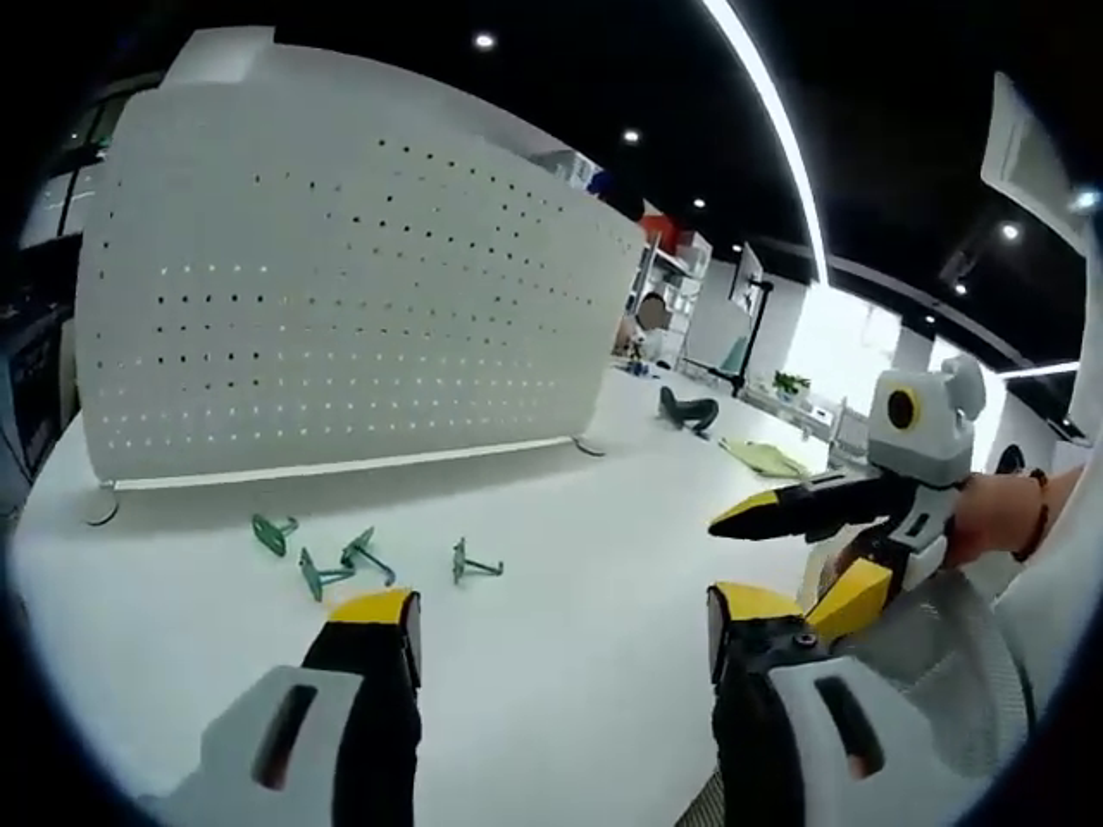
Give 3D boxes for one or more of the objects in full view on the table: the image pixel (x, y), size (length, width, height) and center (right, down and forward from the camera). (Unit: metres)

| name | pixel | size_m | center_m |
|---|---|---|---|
| green hook | [316, 579] | [0.037, 0.032, 0.017] | [-0.170, 0.115, 0.210] |

